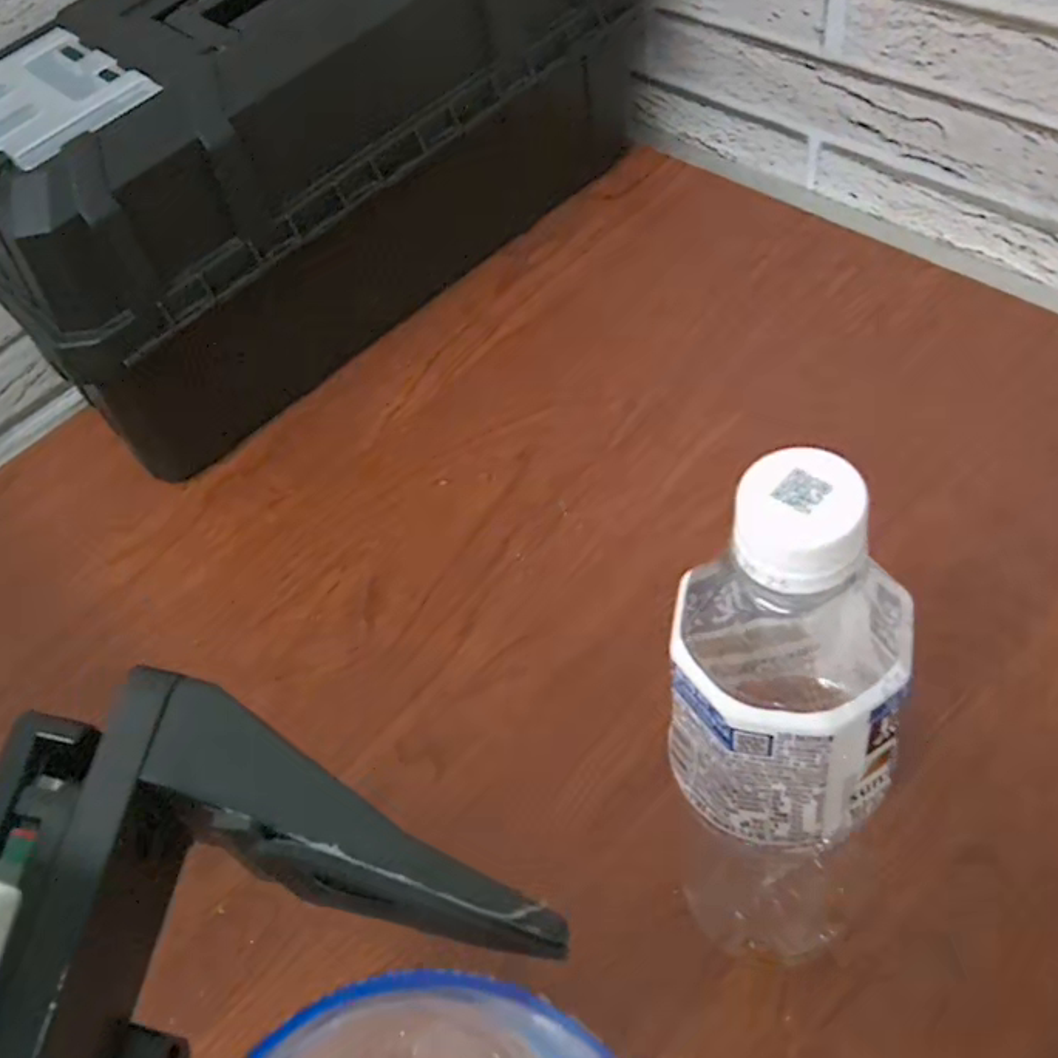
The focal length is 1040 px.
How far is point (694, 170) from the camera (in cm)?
69.1
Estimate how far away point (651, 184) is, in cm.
69.5
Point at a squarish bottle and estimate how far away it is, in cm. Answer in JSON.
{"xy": [797, 626], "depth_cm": 25.8}
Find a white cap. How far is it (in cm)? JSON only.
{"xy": [797, 510], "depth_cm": 24.2}
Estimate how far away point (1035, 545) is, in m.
0.48
